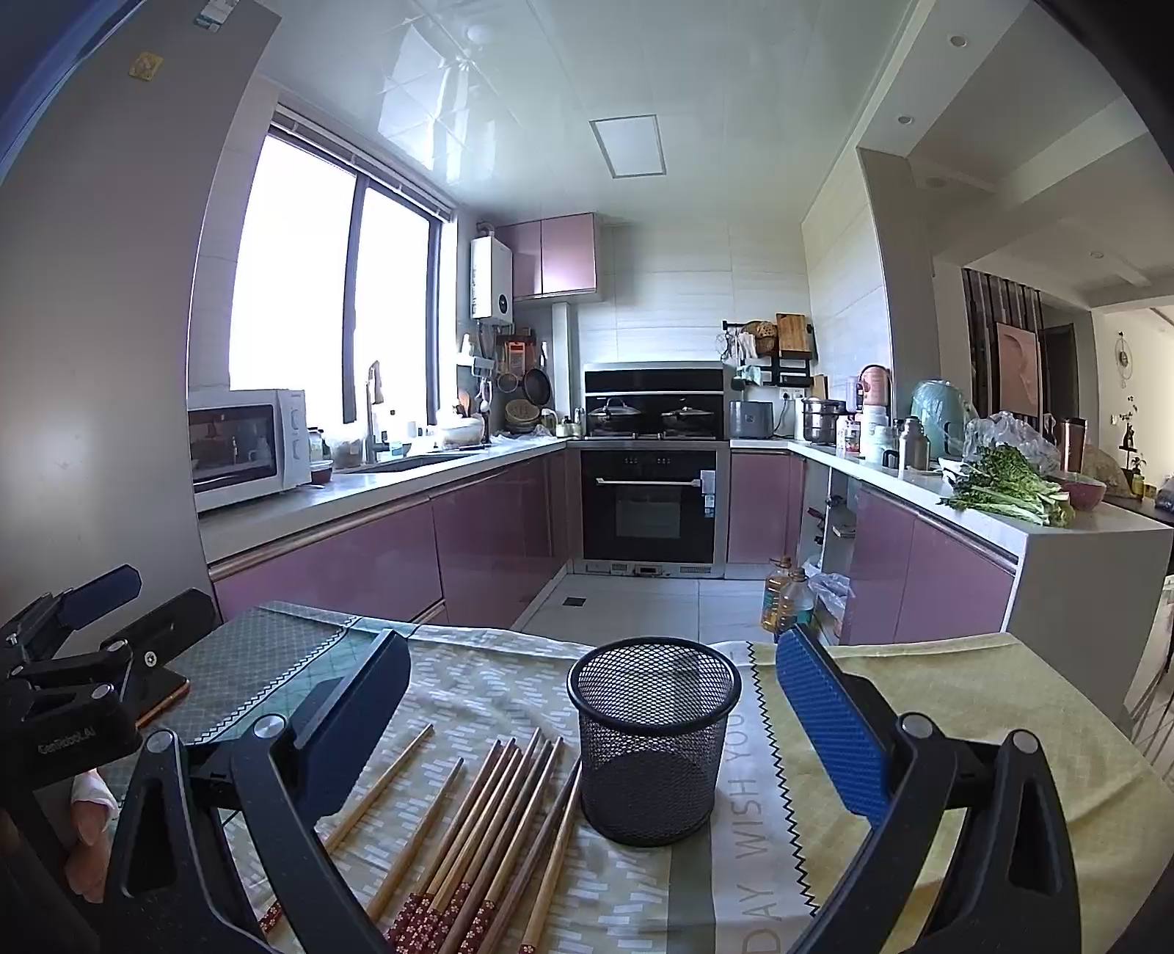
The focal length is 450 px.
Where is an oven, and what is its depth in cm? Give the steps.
Position in the image: (649, 506)
Endpoints: (581, 505), (727, 510)
Apparent size = √((727 − 581)² + (510 − 505)²) = 146 px
Real size ≈ 81.6 cm
Distance from the camera = focal length × real size ÷ apparent size = 450 × 81.6 ÷ 146 = 251.5 cm
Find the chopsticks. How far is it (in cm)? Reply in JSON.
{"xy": [484, 829], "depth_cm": 21.0}
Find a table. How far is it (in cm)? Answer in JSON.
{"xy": [954, 704], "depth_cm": 25.6}
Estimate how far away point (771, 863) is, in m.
0.173
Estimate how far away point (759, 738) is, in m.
0.280
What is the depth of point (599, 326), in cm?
287.1
